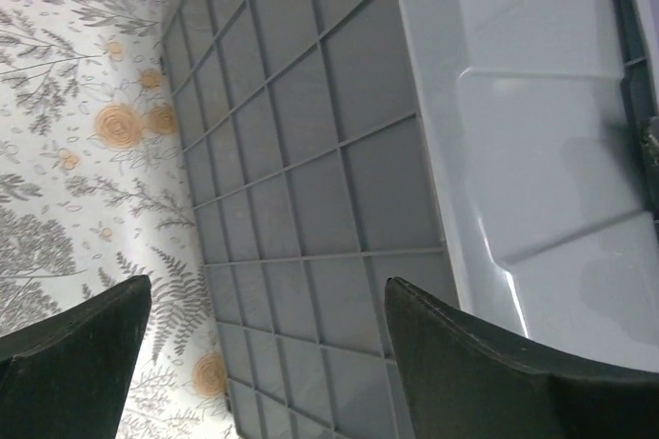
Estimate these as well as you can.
How far in front of the tool tip does the floral cloth at (29, 207) sit along the tool axis, ignoring sideways offset in centimeters? No need to be exact. Don't use digits. fourteen centimetres
I need to line up with the floral cloth at (29, 207). How far sideways in centimeters? No need to be exact. Don't use digits. left nineteen centimetres
